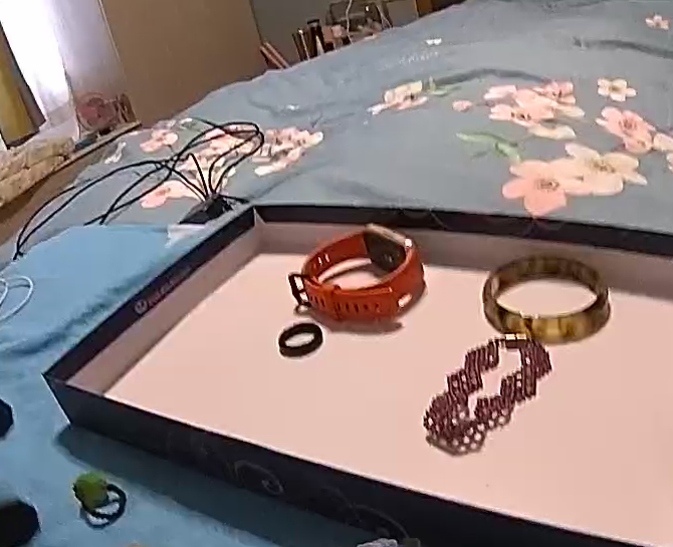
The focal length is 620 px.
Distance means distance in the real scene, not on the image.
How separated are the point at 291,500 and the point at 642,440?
0.133 meters

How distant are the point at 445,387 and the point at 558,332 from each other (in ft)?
0.194

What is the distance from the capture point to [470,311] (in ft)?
0.974

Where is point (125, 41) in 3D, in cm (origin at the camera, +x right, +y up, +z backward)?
(-88.1, 102.0, -239.2)

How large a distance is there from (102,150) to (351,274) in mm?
2293

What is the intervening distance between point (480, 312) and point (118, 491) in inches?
7.38

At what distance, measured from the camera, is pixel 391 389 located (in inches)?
10.22

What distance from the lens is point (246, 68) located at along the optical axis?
9.661ft

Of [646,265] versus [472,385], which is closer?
[472,385]

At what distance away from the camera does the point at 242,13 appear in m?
2.858

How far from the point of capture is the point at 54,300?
1.442 ft

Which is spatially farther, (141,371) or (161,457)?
(141,371)

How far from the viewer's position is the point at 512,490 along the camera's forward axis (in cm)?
19.8

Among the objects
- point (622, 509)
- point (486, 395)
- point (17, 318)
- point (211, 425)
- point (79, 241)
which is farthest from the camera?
point (79, 241)

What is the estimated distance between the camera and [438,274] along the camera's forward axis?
335 mm

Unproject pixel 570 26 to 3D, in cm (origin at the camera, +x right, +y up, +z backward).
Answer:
(50.7, 58.5, -125.6)

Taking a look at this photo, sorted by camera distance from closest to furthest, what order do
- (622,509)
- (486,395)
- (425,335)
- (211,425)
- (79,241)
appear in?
(622,509) < (486,395) < (211,425) < (425,335) < (79,241)

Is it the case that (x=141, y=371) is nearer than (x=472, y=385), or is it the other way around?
(x=472, y=385)

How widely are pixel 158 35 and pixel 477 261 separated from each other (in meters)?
2.577

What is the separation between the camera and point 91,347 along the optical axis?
1.011ft

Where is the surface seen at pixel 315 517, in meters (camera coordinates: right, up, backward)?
(-0.008, -0.086, -0.208)

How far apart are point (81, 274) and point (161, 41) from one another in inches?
93.91

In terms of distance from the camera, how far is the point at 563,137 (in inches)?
24.58
